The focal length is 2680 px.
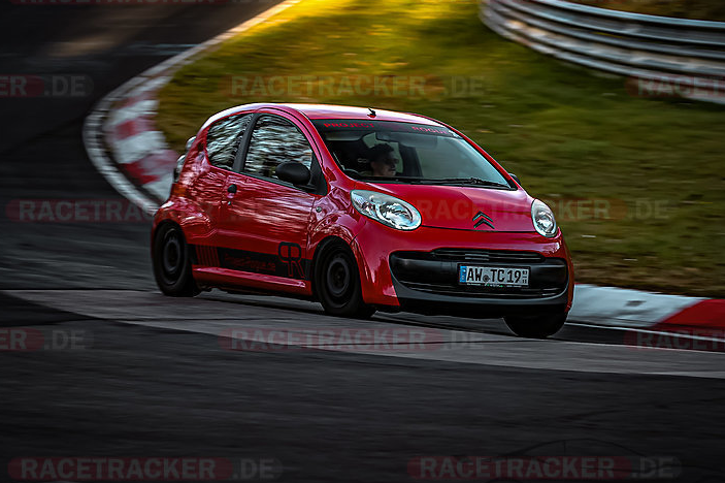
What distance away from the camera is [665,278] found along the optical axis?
21591 mm

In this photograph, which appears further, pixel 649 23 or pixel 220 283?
pixel 649 23

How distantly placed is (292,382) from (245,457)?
10.6 feet

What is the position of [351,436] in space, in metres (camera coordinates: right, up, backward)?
(-0.05, -0.78, -10.70)

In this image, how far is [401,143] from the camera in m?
19.8

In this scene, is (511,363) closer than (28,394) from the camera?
No

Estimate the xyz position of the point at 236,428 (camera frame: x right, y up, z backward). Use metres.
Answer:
(-0.51, -0.76, -10.84)

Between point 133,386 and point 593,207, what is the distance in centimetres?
1442

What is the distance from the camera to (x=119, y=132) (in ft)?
112

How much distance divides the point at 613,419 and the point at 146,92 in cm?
2714

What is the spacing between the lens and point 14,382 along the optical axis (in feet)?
41.1

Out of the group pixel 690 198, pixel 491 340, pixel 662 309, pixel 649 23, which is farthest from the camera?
pixel 649 23

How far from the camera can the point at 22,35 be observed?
47120mm

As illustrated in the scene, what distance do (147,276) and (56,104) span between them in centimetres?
1569

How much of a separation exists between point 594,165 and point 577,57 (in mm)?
9602

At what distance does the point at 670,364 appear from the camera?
15331 mm

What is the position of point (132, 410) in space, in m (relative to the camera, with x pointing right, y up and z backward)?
(-0.98, -0.72, -11.47)

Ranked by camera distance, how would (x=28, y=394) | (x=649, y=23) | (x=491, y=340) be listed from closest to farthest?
(x=28, y=394) → (x=491, y=340) → (x=649, y=23)

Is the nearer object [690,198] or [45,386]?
[45,386]

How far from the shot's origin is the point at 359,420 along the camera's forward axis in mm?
11330

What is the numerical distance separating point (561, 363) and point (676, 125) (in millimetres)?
18301

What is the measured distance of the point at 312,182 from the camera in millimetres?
18966

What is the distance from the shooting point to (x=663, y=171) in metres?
29.0
